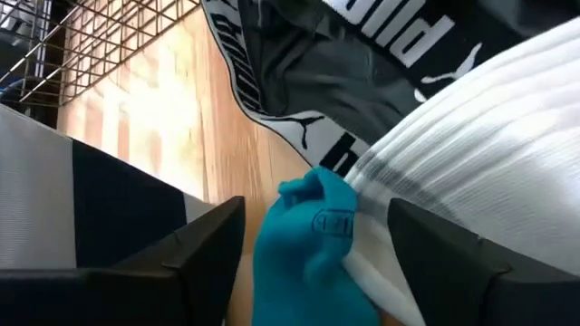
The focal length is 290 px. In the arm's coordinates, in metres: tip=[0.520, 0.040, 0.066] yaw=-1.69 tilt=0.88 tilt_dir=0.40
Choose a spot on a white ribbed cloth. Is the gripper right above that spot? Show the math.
White ribbed cloth: at (471, 144)
Spot straight below the gripper: (329, 220)
Gap right in the image ≈ 0.054 m
Gap up in the image ≈ 0.022 m
Image right, in the arm's axes = (cos(yaw), sin(yaw)) = (cos(-1.69), sin(-1.69)) = (-0.119, -0.993)
Image up, in the arm's axes = (-sin(yaw), cos(yaw)) = (0.993, -0.119)
Move = gap right × image right + gap up × image up = 0.054 × (-0.119, -0.993) + 0.022 × (0.993, -0.119) = (0.015, -0.056) m
Target = tip + move = (0.520, 0.040) + (0.015, -0.056) = (0.535, -0.016) m
Length of the move = √(0.015² + (-0.056)²) = 0.058 m
Lined up (within 0.02 m)? 0.058 ≥ 0.02, so no
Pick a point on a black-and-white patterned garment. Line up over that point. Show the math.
Black-and-white patterned garment: at (363, 54)
Spot straight below the gripper: (329, 220)
Gap right in the image ≈ 0.019 m
Gap up in the image ≈ 0.081 m
Image right, in the arm's axes = (cos(yaw), sin(yaw)) = (cos(-1.69), sin(-1.69)) = (-0.119, -0.993)
Image up, in the arm's axes = (-sin(yaw), cos(yaw)) = (0.993, -0.119)
Move = gap right × image right + gap up × image up = 0.019 × (-0.119, -0.993) + 0.081 × (0.993, -0.119) = (0.078, -0.029) m
Target = tip + move = (0.520, 0.040) + (0.078, -0.029) = (0.598, 0.011) m
Length of the move = √(0.078² + (-0.029)²) = 0.083 m
Lined up to begin with (within 0.02 m)? 0.083 ≥ 0.02, so no
